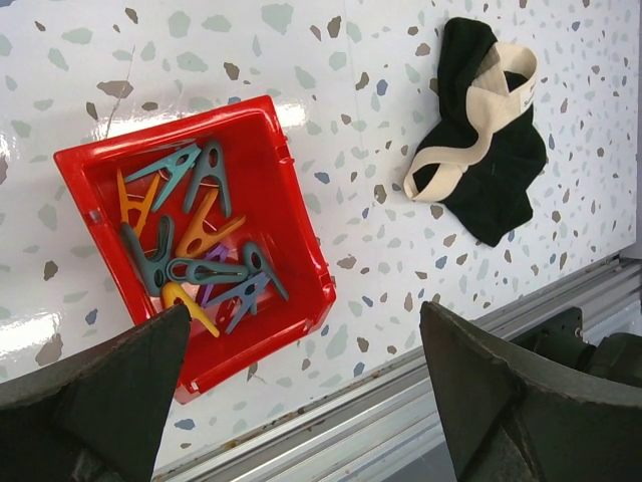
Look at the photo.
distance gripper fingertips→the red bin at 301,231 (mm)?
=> 111 mm
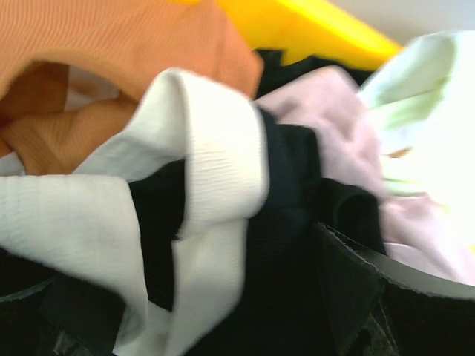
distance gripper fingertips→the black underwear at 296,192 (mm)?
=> 55 mm
